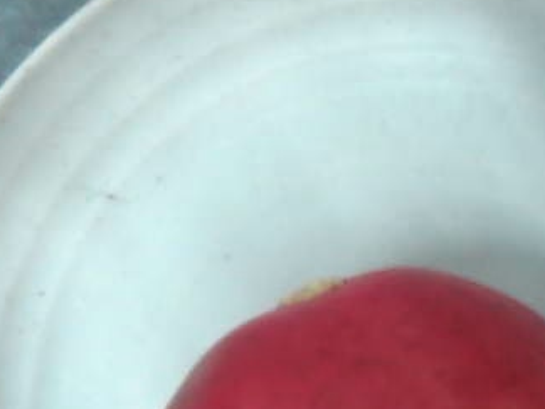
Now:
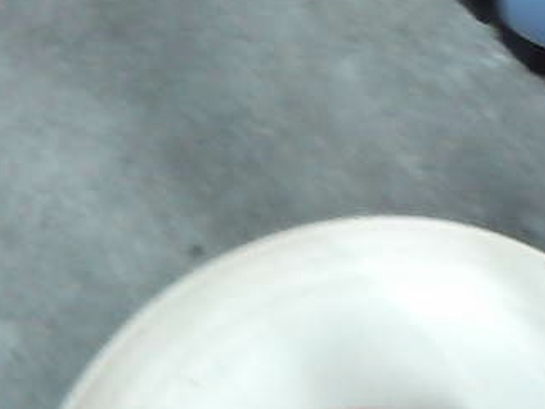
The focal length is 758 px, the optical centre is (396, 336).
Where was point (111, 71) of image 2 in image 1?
out of view
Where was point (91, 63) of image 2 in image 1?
out of view
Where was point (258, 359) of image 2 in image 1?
[211, 155]
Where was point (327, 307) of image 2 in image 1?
[316, 60]
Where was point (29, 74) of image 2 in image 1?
out of view
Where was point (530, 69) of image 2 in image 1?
out of view
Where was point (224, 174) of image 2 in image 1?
out of view
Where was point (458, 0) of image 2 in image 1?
out of view
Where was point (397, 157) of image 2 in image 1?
out of view
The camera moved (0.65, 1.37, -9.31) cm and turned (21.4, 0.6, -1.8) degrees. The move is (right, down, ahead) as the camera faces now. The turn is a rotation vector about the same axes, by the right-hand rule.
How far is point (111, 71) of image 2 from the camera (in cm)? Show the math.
In image 1: out of view, so can't triangulate
Depth by eye ≈ 31.1 cm
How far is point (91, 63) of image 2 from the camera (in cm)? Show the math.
In image 1: out of view, so can't triangulate
Depth by eye ≈ 31.4 cm
